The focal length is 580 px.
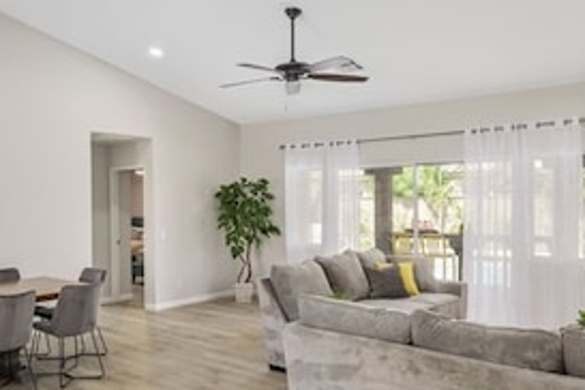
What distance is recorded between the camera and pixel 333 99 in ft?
25.3

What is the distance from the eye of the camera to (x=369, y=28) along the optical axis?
552 cm

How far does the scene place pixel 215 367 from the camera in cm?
520

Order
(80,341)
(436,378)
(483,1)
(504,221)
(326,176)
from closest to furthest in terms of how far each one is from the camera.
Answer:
(436,378) → (483,1) → (80,341) → (504,221) → (326,176)

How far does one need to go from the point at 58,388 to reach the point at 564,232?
5307mm

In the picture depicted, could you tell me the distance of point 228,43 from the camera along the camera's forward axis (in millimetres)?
6135

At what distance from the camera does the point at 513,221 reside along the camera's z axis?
6.80 metres

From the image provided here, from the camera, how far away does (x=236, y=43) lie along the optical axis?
611 cm

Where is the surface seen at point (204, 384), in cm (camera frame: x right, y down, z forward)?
(-74, 156, 471)

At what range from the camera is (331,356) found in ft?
10.4

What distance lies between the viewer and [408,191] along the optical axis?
792cm

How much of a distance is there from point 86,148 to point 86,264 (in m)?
1.41

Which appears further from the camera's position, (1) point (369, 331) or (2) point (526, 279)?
(2) point (526, 279)

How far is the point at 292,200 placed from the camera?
8.63 m

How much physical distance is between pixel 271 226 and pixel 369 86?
8.97 feet

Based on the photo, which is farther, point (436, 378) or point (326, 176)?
point (326, 176)

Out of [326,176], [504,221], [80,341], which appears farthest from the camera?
[326,176]

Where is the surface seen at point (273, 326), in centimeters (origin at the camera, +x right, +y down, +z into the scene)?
(-20, 117, 516)

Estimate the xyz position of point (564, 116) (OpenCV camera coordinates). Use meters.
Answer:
(2.89, -0.84, 6.59)

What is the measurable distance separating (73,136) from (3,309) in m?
3.06

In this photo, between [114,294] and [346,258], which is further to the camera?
[114,294]

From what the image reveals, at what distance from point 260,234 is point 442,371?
247 inches

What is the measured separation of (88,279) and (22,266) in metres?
1.47
